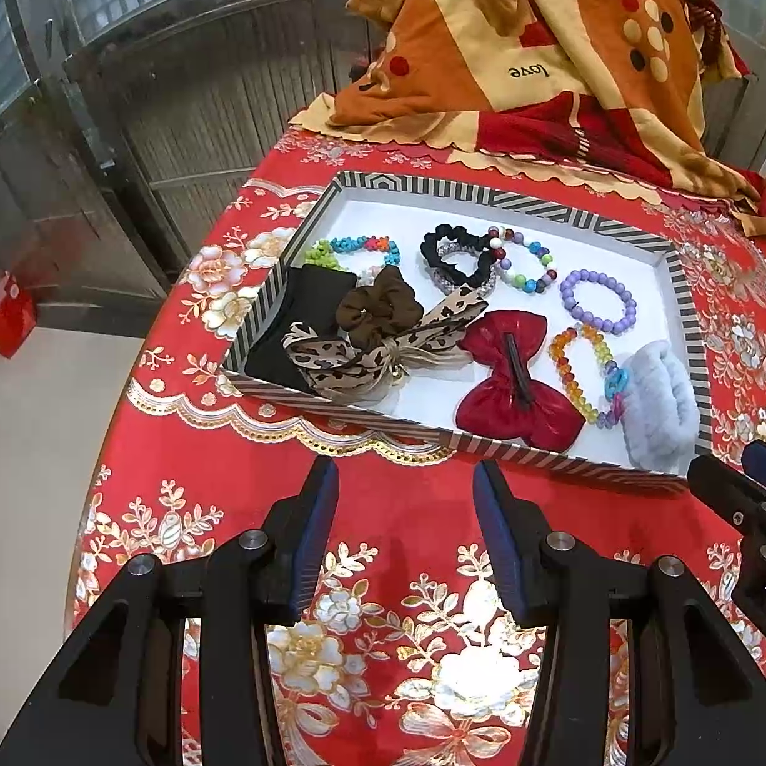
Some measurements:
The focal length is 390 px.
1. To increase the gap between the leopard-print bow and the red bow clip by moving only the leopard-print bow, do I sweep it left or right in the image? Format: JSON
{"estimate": "left"}
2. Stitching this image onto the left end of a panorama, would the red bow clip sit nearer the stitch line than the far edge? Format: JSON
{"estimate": "yes"}
